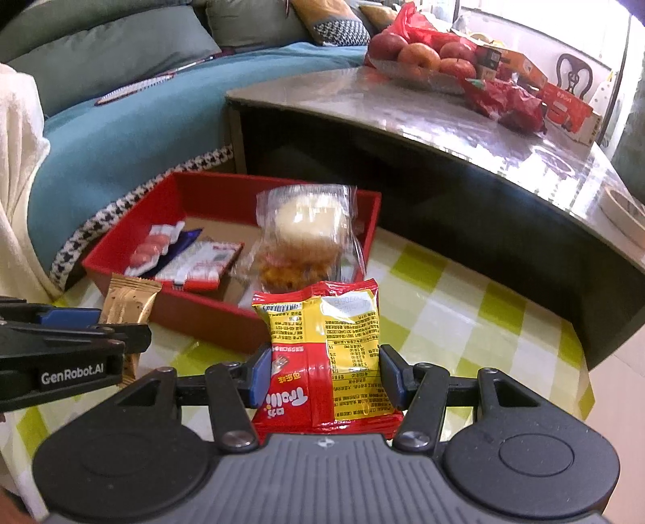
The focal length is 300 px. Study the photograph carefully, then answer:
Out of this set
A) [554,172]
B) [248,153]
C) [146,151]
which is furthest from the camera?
[248,153]

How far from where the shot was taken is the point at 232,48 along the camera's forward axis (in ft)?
2.816

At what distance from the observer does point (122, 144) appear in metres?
0.284

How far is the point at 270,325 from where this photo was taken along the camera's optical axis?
141 mm

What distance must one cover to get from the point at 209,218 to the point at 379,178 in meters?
0.232

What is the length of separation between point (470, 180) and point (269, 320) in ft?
0.762

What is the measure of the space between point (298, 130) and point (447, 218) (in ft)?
0.685

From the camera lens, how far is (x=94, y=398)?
217 millimetres

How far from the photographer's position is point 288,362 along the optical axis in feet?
0.419

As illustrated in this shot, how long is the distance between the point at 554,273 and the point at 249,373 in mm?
318

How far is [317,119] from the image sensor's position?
1.012 ft

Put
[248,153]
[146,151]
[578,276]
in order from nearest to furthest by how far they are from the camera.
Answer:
[578,276], [146,151], [248,153]

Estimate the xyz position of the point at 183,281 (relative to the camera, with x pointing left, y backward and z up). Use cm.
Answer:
(11.6, -22.8, -0.1)

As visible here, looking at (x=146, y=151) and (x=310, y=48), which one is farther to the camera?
(x=310, y=48)

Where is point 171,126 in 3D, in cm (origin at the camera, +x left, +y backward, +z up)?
(20.7, -32.8, 20.6)

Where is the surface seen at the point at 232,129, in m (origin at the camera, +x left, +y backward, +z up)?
(0.143, -0.409, 0.233)

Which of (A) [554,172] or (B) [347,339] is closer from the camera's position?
(B) [347,339]

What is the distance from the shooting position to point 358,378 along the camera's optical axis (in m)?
0.127

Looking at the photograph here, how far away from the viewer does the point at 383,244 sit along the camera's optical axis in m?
0.358

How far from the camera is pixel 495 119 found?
14.59 inches

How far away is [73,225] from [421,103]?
48.6 cm

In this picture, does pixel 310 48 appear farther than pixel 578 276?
Yes

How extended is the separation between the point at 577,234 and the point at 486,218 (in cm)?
10.1
